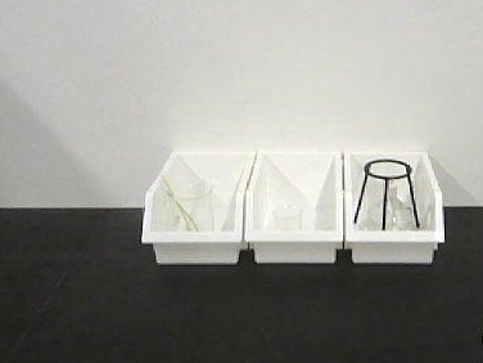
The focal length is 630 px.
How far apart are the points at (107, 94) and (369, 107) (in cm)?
47.0
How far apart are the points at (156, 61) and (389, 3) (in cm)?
41.7
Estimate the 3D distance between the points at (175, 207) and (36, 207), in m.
0.349
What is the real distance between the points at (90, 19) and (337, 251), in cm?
58.0
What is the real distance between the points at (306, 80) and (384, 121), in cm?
16.0
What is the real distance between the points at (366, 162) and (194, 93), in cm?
33.4
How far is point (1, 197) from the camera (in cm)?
121.1
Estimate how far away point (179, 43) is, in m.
1.096
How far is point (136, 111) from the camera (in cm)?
114.4
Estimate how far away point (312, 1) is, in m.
1.063
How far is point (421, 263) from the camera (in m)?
1.017
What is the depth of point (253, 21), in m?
1.078
